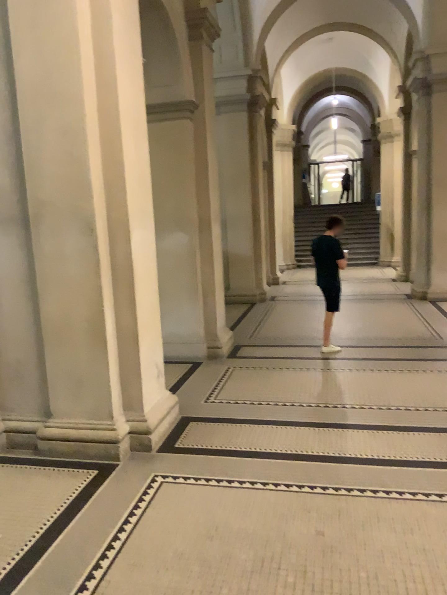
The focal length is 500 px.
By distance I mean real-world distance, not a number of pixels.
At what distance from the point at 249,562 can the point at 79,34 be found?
11.6ft

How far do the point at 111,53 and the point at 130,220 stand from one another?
1216mm

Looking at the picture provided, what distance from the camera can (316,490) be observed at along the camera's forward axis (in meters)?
3.28

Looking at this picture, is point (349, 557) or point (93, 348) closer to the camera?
point (349, 557)

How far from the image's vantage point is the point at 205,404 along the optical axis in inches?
192

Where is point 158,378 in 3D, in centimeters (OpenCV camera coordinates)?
(-57, 72, 428)

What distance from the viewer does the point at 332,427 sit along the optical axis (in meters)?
4.18

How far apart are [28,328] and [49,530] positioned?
1649 mm

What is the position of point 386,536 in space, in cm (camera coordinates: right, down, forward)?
(90, 135, 277)

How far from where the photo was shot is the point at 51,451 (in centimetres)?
392

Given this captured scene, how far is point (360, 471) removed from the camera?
137 inches

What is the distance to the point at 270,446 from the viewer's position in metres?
3.94

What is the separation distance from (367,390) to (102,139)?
3.37 metres

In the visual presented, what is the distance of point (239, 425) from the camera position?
14.3ft

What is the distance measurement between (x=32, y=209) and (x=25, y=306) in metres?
0.82

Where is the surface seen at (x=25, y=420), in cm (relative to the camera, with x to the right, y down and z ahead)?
(-163, 102, 407)

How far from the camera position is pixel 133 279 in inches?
151

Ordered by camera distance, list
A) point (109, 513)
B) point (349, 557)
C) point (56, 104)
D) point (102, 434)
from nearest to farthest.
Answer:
point (349, 557)
point (109, 513)
point (56, 104)
point (102, 434)

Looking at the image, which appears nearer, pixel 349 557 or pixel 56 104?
pixel 349 557

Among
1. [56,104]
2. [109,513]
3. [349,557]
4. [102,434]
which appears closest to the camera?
[349,557]

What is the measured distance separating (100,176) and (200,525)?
8.09 ft

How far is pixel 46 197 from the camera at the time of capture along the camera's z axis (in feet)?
12.0

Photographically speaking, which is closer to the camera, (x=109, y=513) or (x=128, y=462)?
(x=109, y=513)
